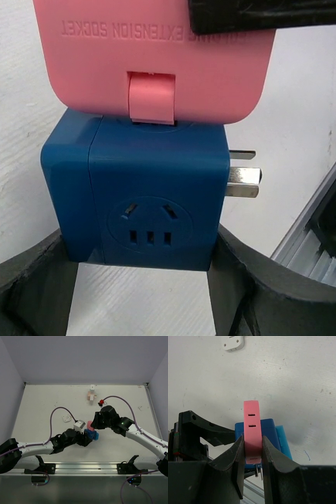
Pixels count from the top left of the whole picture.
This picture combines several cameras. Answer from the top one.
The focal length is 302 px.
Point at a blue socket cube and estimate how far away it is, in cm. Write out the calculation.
Pixel: (147, 204)
Endpoints: (47, 183), (222, 201)
Size in the image = √((222 − 47)² + (201 − 183)²) = 176 px
Actual size ≈ 5.8 cm
Depth = focal length × actual size ÷ size in the image = 302 × 5.8 ÷ 176 = 10.0 cm
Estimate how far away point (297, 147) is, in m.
0.357
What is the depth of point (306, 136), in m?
0.370
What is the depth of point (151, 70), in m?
0.085
